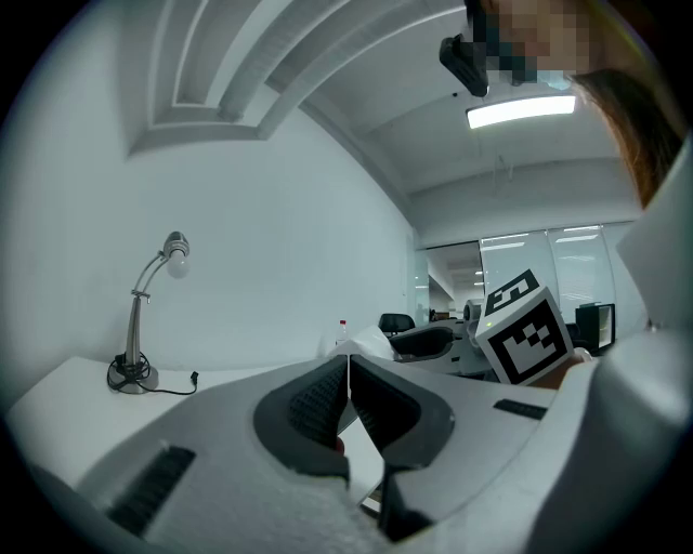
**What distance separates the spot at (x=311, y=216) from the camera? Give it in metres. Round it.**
0.89

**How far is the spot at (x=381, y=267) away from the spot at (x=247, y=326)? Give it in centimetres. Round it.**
117

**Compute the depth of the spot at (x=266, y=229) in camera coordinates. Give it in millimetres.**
689

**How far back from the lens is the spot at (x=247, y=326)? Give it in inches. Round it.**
23

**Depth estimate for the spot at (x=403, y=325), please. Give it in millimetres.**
1413

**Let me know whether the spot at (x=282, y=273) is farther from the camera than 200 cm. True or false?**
False

